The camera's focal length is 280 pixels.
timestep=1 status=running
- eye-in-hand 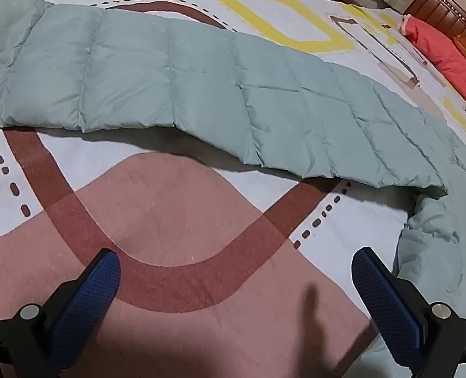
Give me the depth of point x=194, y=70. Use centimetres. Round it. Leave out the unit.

18

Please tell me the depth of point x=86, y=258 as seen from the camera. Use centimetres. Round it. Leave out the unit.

11

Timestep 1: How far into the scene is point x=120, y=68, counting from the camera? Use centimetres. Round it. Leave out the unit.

15

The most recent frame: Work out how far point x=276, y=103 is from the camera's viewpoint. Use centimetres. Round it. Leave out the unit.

19

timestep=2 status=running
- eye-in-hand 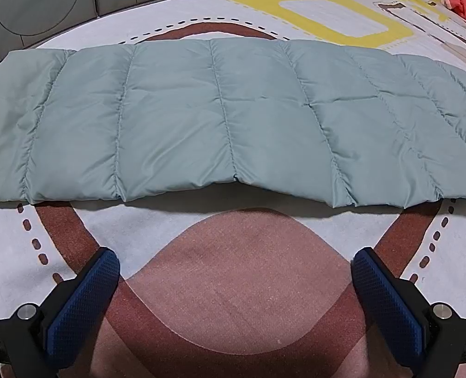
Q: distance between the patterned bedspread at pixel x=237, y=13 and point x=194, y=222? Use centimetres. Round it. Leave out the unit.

23

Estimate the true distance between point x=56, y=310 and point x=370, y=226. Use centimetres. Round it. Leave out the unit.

13

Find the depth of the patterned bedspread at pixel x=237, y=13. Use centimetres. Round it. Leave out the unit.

25

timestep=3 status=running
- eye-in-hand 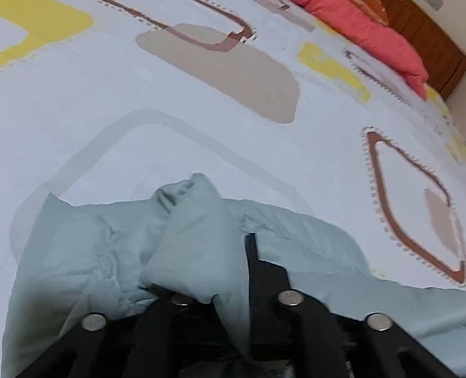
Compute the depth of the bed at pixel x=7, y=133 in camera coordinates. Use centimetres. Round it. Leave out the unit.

13

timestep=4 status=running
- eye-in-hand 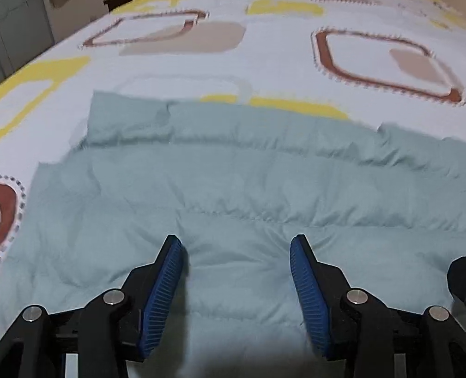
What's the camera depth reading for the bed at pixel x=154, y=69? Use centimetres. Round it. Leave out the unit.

35

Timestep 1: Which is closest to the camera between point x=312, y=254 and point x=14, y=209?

point x=14, y=209

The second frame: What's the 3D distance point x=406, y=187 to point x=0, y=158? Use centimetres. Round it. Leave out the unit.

21

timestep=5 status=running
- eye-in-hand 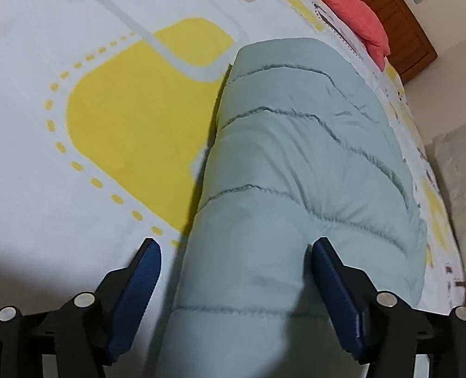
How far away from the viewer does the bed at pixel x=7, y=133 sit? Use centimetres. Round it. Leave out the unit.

10

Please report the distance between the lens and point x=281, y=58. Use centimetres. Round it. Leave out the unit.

19

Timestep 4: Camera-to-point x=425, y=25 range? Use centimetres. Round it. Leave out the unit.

58

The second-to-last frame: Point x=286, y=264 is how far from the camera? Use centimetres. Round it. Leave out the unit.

12

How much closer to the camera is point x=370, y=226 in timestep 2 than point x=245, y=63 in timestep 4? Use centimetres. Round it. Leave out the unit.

23

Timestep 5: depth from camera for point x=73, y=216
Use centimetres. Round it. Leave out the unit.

11

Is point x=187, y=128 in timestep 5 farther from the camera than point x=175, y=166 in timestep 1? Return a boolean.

true

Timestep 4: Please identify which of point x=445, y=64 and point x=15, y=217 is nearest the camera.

point x=15, y=217

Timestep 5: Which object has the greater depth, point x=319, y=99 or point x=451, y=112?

point x=451, y=112

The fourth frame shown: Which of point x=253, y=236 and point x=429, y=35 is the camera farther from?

point x=429, y=35

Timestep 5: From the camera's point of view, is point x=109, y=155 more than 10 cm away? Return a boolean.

true

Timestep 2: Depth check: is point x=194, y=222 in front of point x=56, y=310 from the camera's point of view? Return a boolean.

false

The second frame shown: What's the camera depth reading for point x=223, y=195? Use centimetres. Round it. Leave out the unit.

13

